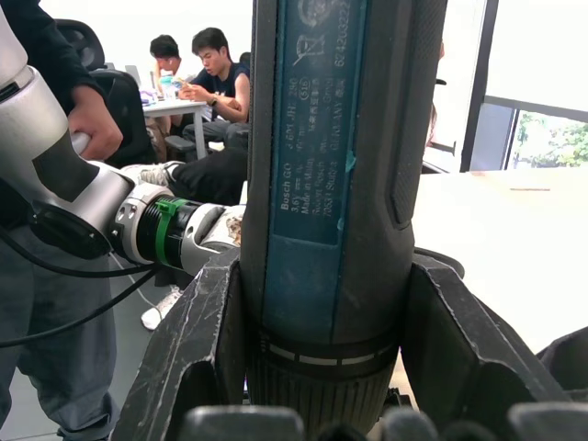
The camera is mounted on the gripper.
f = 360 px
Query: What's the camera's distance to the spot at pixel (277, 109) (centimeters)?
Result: Approximately 6.4cm.
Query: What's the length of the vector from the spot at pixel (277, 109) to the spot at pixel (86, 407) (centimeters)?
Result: Approximately 102.0cm.
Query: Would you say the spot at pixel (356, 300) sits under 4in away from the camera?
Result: Yes.
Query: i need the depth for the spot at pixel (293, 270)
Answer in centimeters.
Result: Approximately 7.0cm.
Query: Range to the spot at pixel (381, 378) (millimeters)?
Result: Approximately 80mm.
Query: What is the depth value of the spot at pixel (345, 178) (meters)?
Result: Approximately 0.063m.
